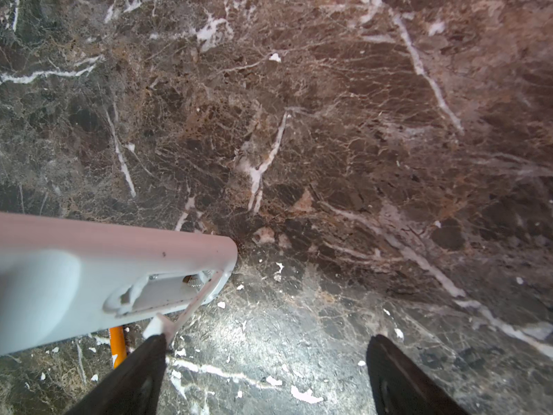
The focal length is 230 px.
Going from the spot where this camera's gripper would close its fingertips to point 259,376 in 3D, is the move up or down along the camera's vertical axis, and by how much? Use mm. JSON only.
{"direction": "down", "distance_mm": 58}

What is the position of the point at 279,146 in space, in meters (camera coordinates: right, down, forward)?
(0.002, -0.041, 0.169)

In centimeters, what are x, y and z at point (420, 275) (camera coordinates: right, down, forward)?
(8.5, 3.8, 14.1)

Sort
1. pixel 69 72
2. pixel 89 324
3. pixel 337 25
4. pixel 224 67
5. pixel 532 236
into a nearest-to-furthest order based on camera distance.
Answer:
pixel 89 324, pixel 532 236, pixel 337 25, pixel 224 67, pixel 69 72

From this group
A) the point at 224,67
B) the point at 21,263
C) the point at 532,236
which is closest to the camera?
the point at 21,263

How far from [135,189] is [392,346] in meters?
0.211

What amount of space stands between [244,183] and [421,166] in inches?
4.54

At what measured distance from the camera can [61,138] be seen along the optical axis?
0.227 m

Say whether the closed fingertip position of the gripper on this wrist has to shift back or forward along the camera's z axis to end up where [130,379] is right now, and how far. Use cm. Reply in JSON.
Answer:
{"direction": "back", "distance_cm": 2.7}

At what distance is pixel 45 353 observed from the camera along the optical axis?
214 mm

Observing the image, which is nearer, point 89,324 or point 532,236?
point 89,324

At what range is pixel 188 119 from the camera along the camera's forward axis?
0.190 metres

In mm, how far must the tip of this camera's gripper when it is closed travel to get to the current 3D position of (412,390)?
52

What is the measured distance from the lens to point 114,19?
0.717ft

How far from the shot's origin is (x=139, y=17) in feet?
0.690

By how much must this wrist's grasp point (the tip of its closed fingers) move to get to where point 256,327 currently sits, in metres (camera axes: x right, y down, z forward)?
(-0.009, 0.027, 0.070)

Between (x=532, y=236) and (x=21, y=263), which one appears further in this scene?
(x=532, y=236)

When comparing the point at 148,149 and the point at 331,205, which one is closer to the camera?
the point at 331,205

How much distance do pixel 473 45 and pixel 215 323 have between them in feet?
0.772

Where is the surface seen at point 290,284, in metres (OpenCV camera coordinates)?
(0.009, 0.050, 0.160)

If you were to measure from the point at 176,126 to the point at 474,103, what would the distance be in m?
0.204

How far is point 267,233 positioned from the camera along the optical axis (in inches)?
6.56

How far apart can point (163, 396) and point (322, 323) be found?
142 mm

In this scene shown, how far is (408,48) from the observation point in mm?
152

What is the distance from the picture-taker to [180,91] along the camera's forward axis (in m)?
0.194

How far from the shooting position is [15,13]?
0.849 feet

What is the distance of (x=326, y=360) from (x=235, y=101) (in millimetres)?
184
